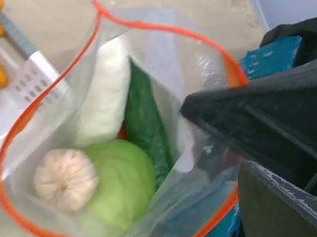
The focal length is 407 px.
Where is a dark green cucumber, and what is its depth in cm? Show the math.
Location: (145, 122)
Opposite edges: (125, 129), (161, 118)
Span in the image = √((161 − 125)² + (129 − 118)²) = 38 px
Physical span ≈ 4.0 cm
Depth = focal length × physical span ÷ span in the image = 407 × 4.0 ÷ 38 = 42.8 cm
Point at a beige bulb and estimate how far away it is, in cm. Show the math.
Location: (65, 179)
Opposite edges: (42, 160), (93, 196)
Span in the image = √((93 − 42)² + (196 − 160)²) = 62 px
Physical span ≈ 4.8 cm
Depth = focal length × physical span ÷ span in the image = 407 × 4.8 ÷ 62 = 31.5 cm
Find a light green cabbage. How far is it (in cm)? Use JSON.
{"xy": [131, 179], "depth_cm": 35.1}
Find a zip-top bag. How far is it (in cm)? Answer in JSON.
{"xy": [192, 202], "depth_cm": 26.3}
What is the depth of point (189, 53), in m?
0.24
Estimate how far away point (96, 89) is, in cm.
38.5
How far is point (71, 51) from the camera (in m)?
0.50
